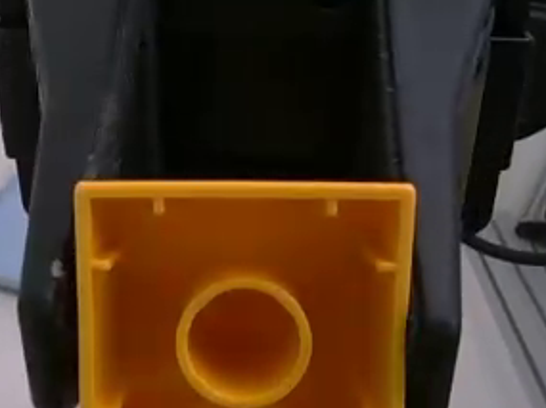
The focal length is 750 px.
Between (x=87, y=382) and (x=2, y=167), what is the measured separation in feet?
2.31

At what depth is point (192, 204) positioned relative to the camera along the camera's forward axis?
0.07 m

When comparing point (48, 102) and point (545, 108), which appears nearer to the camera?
point (48, 102)

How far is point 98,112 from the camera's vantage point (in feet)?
0.29

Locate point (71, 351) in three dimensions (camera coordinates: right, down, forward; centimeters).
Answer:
(-2.0, 1.5, 7.4)

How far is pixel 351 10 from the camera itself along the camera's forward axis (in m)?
0.13

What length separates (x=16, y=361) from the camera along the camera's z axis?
1.584 ft

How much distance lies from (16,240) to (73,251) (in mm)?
561

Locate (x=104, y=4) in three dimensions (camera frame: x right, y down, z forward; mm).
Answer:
(-23, -27, 103)

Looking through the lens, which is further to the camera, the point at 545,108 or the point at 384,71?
the point at 545,108

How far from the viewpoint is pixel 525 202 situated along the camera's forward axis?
3.212 feet

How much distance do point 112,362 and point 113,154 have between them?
2.4cm

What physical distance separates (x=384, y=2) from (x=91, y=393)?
6.6cm

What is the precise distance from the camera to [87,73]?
3.65 inches

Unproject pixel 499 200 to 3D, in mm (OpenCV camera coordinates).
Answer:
(292, -4, 987)

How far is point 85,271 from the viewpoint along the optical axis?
0.07 m

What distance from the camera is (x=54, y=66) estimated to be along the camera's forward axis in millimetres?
94

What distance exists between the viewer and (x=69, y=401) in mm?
76

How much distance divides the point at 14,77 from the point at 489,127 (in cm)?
9.4

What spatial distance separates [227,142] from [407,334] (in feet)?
0.25
